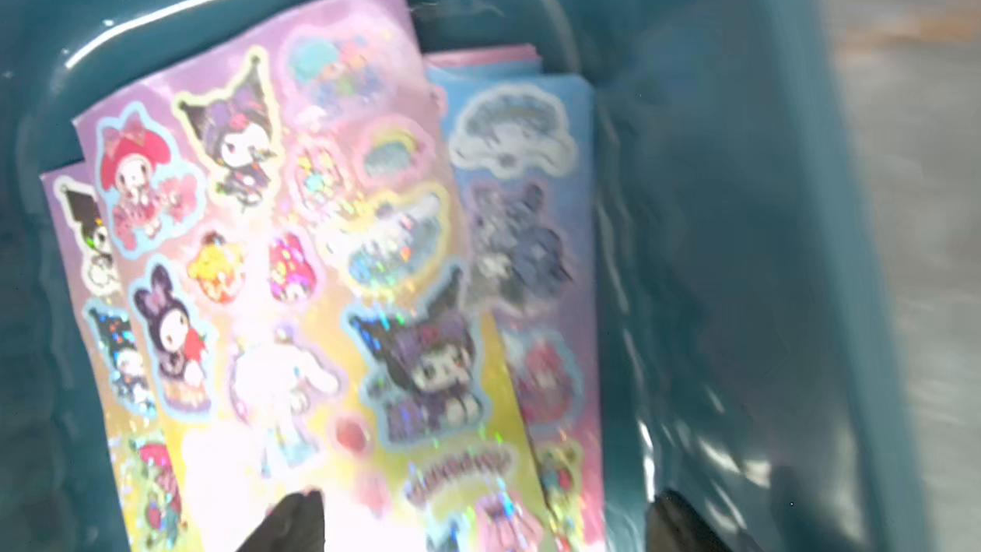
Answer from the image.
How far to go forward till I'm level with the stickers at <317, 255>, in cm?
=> 3.8
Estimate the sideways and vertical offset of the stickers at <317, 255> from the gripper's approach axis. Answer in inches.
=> left 1.5 and up 1.1
